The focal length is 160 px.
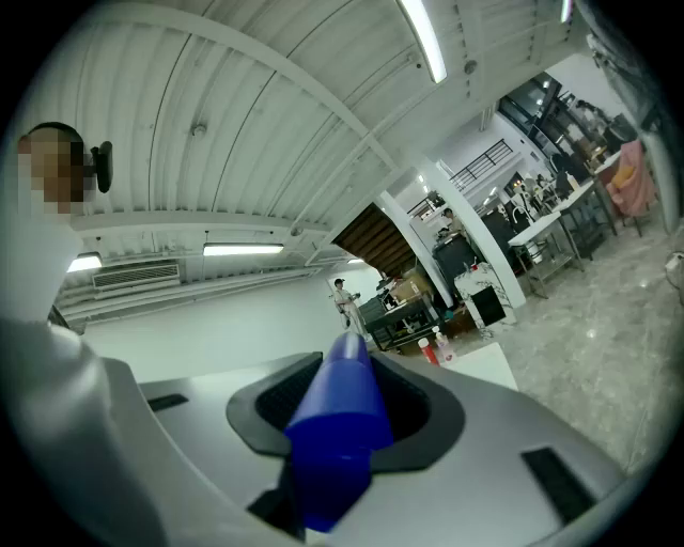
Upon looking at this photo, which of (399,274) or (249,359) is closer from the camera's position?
(249,359)

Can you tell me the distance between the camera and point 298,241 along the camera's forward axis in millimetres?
3232

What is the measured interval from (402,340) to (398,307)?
0.532 meters

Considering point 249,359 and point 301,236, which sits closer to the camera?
point 249,359

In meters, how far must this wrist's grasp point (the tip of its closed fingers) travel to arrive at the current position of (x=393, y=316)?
2.175

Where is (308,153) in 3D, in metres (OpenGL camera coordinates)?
(-0.461, 1.397, -1.616)

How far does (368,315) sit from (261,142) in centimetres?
307.4

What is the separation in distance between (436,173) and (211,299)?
422.0 cm

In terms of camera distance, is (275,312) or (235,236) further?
(275,312)

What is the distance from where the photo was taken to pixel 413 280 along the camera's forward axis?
231.8 centimetres

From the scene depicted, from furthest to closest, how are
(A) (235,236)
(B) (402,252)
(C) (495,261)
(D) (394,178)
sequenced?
(B) (402,252) > (D) (394,178) > (A) (235,236) > (C) (495,261)

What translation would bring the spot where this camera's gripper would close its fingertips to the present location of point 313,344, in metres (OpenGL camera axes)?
(-0.742, -1.548, -3.244)

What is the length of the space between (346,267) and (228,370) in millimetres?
4622

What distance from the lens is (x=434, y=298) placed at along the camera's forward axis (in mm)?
2497

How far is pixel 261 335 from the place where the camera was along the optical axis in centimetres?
269.0

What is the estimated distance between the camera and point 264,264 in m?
3.211

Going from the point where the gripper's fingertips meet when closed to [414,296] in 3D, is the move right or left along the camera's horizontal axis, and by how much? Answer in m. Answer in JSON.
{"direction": "right", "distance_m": 1.006}

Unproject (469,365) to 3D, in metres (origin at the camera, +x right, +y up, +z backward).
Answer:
(0.659, -0.507, -0.675)

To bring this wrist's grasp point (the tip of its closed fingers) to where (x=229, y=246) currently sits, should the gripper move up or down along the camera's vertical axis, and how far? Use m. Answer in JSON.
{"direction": "up", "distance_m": 0.378}

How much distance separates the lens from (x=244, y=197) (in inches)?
65.56

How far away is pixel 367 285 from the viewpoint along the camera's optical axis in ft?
19.804

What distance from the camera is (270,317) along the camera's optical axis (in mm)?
3029

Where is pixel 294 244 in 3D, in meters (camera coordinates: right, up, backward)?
(-1.097, 0.581, -3.213)

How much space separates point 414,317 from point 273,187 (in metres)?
2.892

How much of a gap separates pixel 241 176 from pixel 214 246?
2.816ft

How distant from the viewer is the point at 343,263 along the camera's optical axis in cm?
562.1

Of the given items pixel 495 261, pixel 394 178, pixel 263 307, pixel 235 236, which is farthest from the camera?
pixel 263 307
